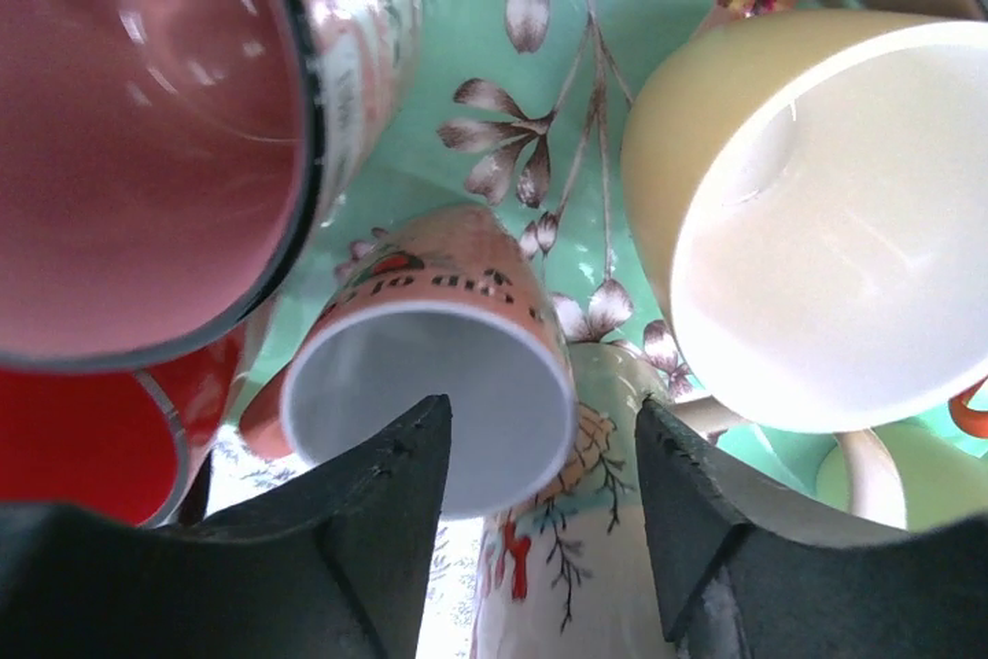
For the fingers to line up with the red mug at pixel column 61, row 440, the hand should shift 13.8 centimetres to the left.
For the fingers to line up with the tall cream flowered mug at pixel column 570, row 551, the hand should shift 0.7 centimetres to the right.
The red mug at pixel column 61, row 440 has a depth from the camera of 16.7 centimetres.
